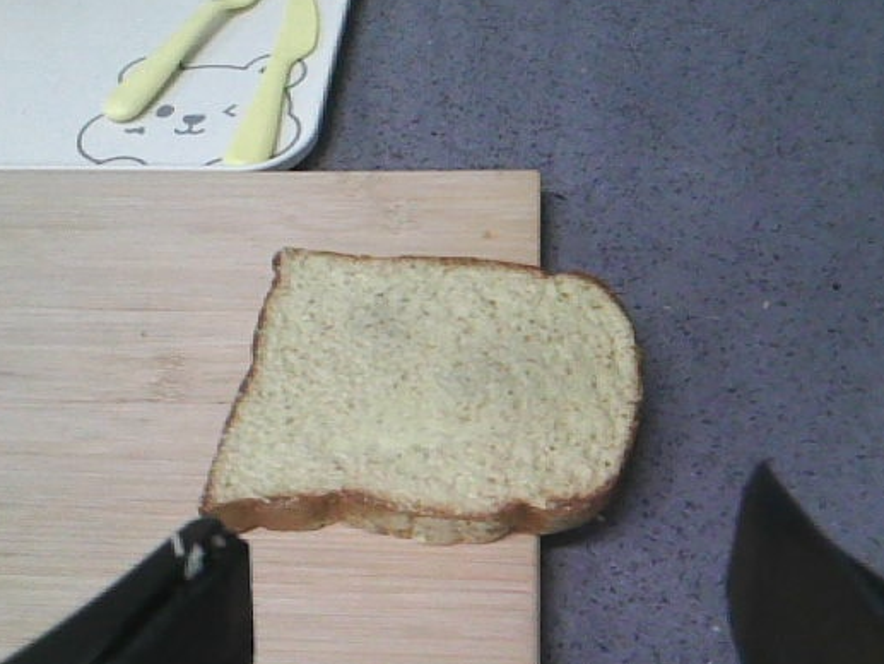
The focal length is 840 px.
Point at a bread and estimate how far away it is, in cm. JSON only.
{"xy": [435, 396], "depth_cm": 28.9}
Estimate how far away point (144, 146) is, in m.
0.430
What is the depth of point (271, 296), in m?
0.322
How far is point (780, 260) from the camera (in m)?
0.363
